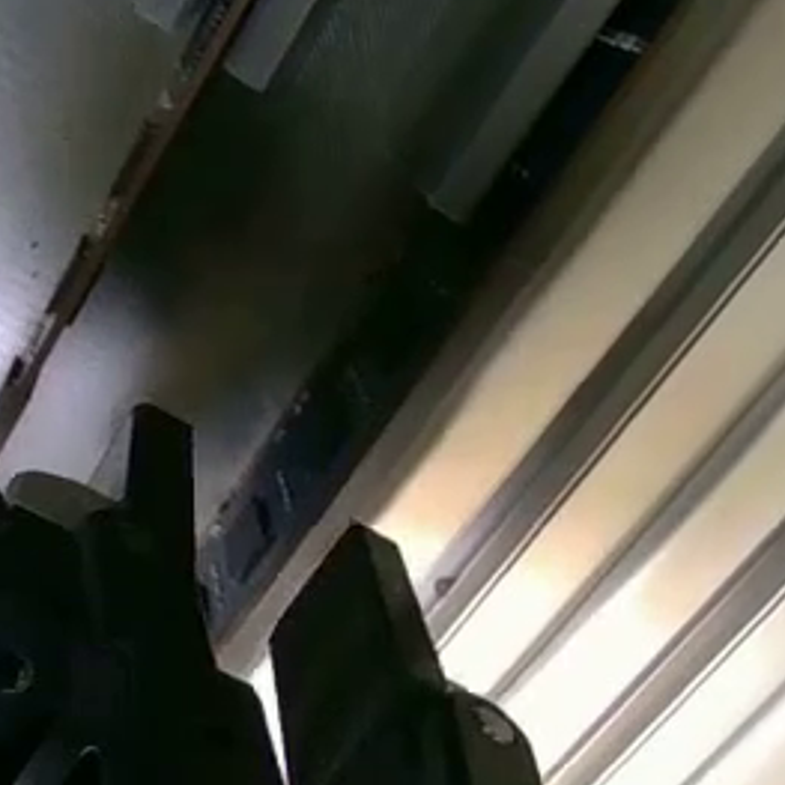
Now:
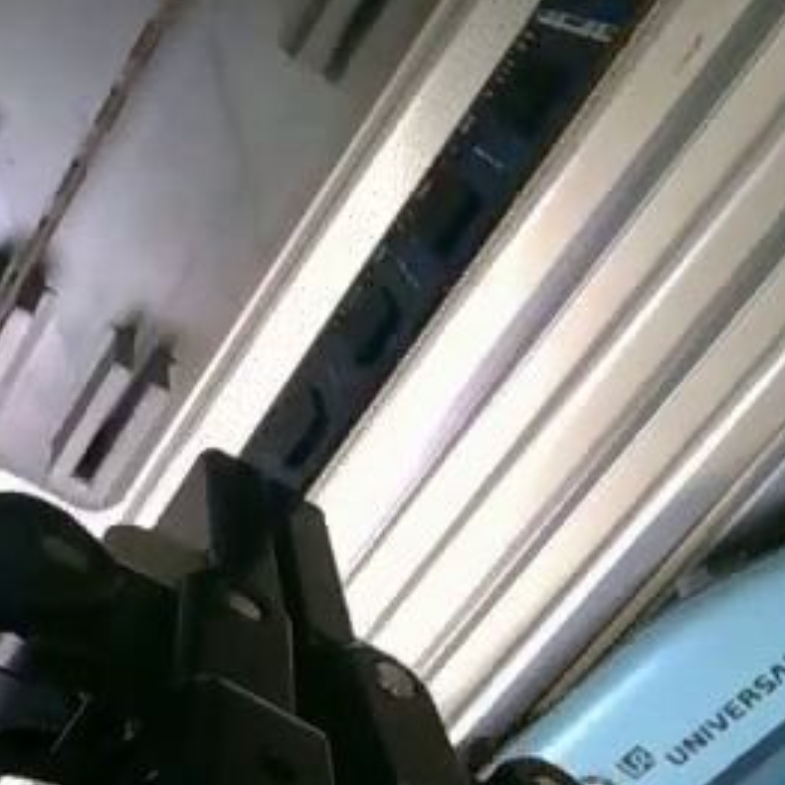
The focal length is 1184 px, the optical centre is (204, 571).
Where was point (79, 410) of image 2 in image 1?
hidden
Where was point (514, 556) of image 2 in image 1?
out of view
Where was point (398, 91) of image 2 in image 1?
[581, 229]
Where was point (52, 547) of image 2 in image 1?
on the gripper
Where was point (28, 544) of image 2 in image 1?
on the gripper
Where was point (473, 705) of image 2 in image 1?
out of view
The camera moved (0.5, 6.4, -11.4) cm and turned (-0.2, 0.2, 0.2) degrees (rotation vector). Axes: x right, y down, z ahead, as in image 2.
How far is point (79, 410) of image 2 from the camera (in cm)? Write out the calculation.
In image 1: hidden, so can't triangulate
Depth ≈ 28.9 cm
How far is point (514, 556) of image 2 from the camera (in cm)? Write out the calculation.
In image 1: out of view, so can't triangulate
Depth ≈ 33.2 cm
